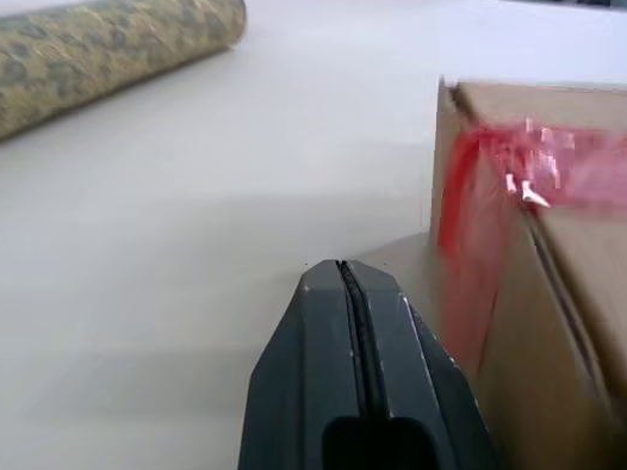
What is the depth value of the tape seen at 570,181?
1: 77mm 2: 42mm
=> 1
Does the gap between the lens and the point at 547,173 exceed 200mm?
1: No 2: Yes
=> 1
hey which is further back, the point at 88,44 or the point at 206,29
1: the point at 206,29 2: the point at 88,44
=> 1
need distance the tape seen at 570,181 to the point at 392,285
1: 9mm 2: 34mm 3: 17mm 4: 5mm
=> 2
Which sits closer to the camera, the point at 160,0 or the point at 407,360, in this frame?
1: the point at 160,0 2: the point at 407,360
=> 2
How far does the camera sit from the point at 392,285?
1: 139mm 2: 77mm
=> 2
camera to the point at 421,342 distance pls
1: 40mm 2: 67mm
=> 2
